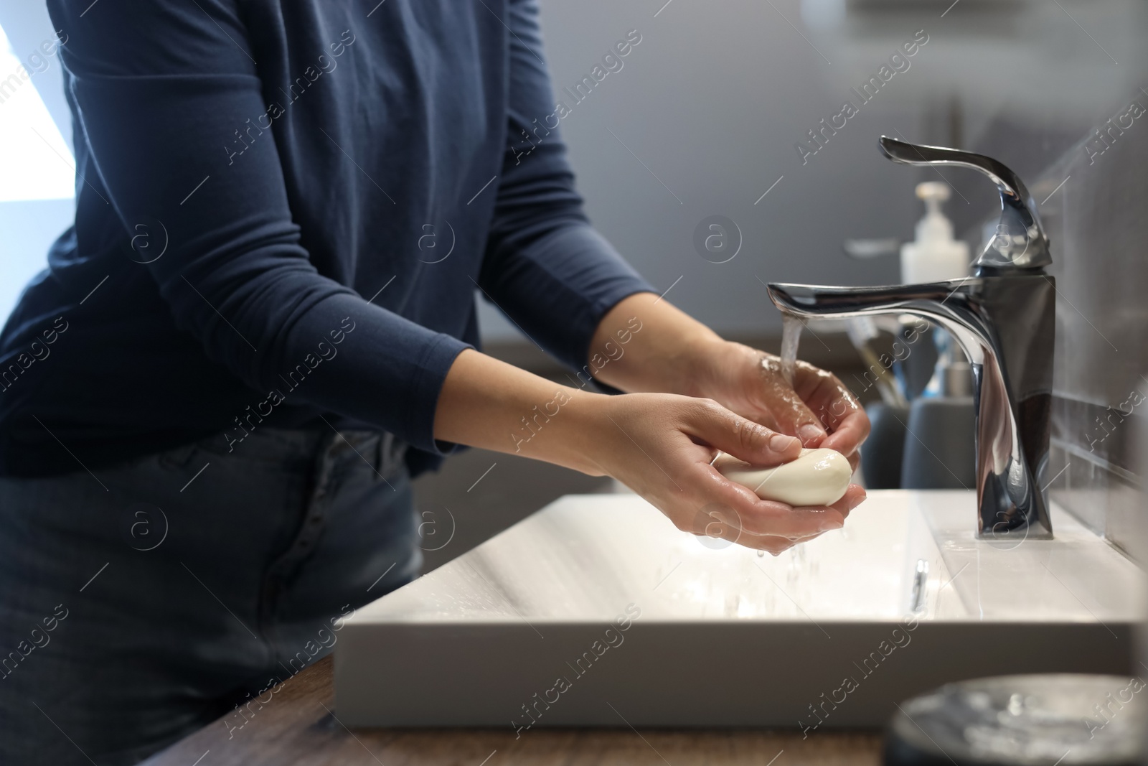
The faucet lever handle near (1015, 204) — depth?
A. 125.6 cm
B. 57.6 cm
B
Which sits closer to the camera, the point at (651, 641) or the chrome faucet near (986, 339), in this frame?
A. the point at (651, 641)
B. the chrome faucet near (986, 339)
A
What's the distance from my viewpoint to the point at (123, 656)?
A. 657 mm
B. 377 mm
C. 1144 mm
A
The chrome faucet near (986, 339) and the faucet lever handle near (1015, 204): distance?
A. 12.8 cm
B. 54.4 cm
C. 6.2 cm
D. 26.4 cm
C
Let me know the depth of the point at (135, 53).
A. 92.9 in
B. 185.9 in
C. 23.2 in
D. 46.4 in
C
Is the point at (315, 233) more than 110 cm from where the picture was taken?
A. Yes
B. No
B
